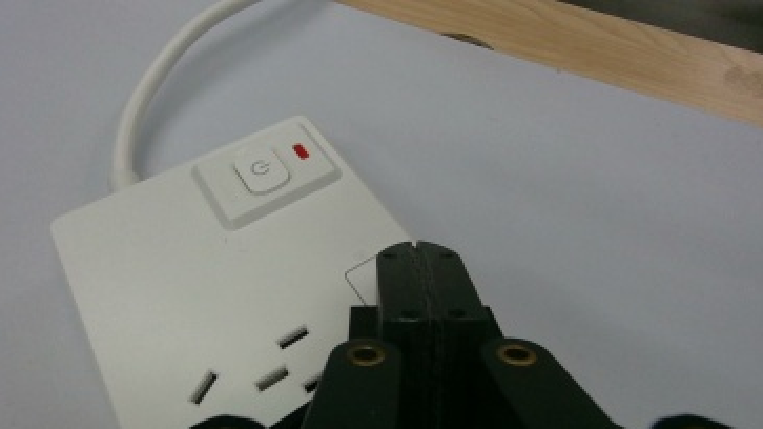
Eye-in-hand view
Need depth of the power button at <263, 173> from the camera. Approximately 13.5 centimeters.
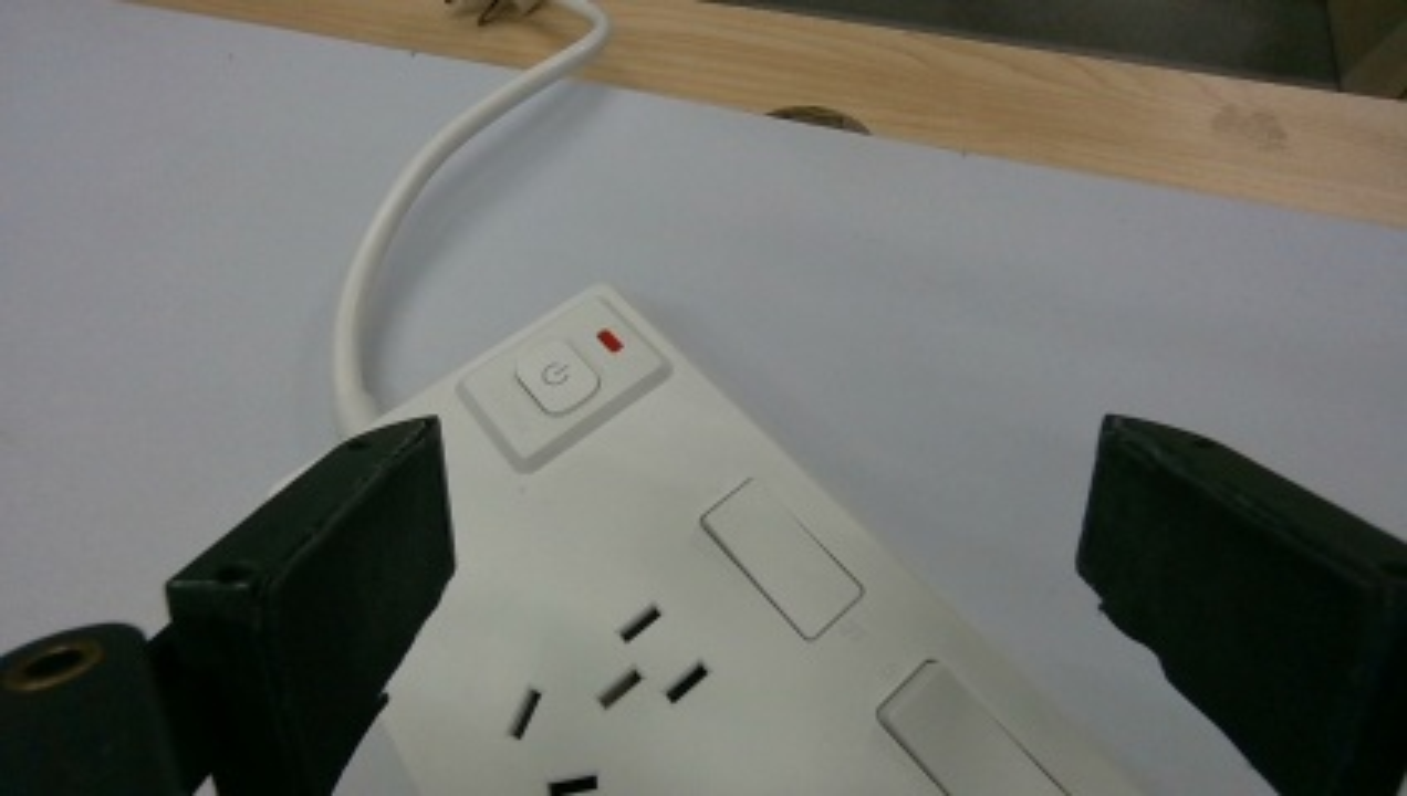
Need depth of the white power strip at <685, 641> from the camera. Approximately 12.0 centimeters.
